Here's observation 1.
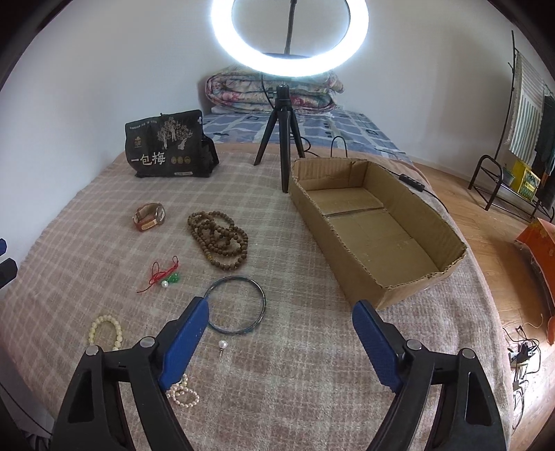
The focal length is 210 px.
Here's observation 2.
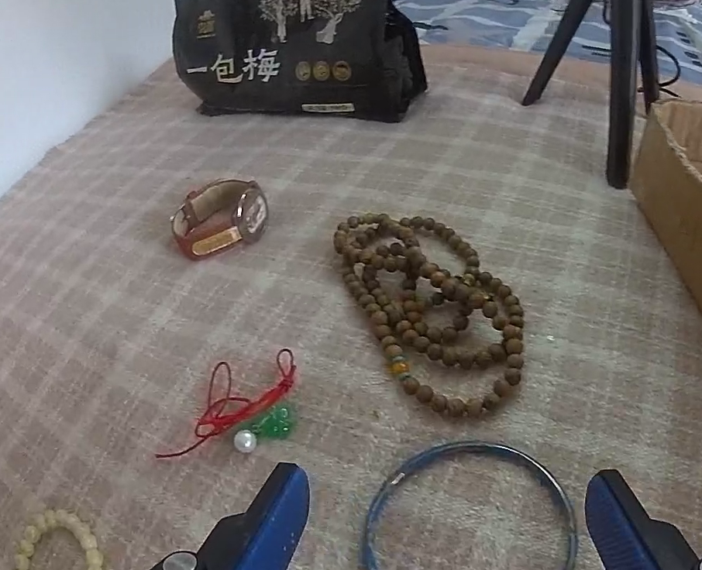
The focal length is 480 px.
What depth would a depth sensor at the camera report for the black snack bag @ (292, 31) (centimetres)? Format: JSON {"answer_cm": 35.4}
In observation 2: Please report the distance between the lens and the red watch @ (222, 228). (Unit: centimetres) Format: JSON {"answer_cm": 25.8}
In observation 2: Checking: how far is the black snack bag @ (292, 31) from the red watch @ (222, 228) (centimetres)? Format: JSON {"answer_cm": 20.2}
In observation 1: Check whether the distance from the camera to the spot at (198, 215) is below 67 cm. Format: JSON {"answer": true}
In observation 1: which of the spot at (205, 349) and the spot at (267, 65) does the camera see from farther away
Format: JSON {"answer": "spot at (267, 65)"}
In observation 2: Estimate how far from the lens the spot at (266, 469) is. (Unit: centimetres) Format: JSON {"answer_cm": 16.5}
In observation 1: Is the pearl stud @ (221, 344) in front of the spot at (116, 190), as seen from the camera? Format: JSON {"answer": true}
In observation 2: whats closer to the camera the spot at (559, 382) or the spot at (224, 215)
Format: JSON {"answer": "spot at (559, 382)"}
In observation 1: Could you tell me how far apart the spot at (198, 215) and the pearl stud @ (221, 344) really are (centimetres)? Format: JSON {"answer_cm": 20.7}
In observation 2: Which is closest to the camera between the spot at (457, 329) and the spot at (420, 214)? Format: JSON {"answer": "spot at (457, 329)"}
